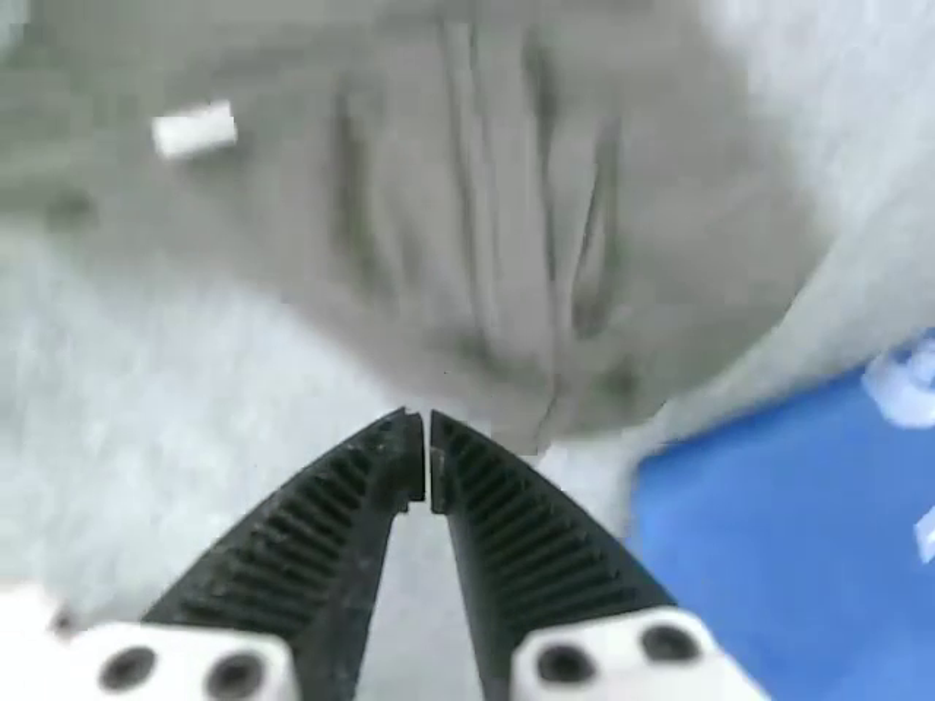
> Estimate the distance that separates the white tag located at column 193, row 127 and the blue shirt located at column 789, row 482.
7.7 inches
> What depth does the camera see the blue shirt at?
7.8 inches
> How long is the white tag from one end to the other?
0.9 inches
> camera to the white tag distance pls
6.9 inches
